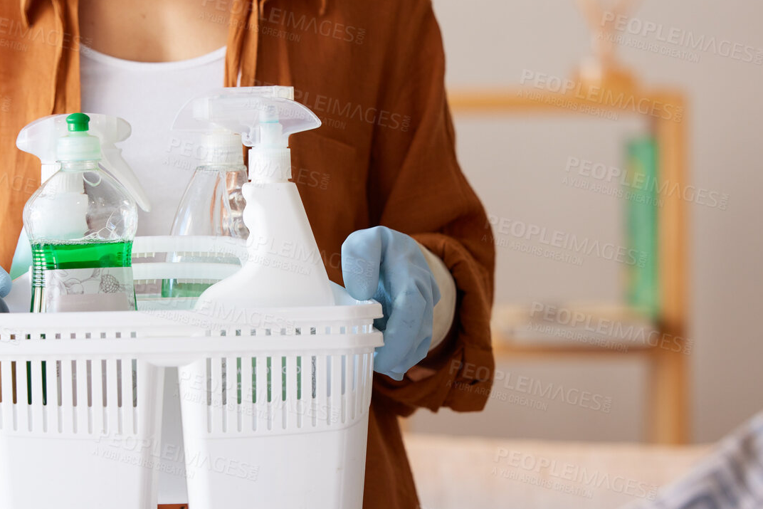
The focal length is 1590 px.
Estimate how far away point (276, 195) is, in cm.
111.8
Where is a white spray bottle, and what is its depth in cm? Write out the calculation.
Position in the image: (268, 203)
Edges: (256, 87), (278, 304)
Apparent span = √((278 − 256)² + (304 − 87)²) = 218 px
True span ≈ 15.3 cm
Distance from the camera = focal length × true span / apparent span = 1590 × 15.3 / 218 = 111.6 cm
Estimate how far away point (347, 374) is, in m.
1.09
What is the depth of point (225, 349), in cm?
108.1
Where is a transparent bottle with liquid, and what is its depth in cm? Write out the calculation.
Position in the image: (81, 216)
Edges: (78, 112), (83, 309)
Apparent span = √((83 − 78)² + (309 − 112)²) = 197 px
True span ≈ 14.0 cm
Distance from the camera = focal length × true span / apparent span = 1590 × 14.0 / 197 = 113.0 cm
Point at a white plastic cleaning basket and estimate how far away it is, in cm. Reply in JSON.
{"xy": [115, 403], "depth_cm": 109.6}
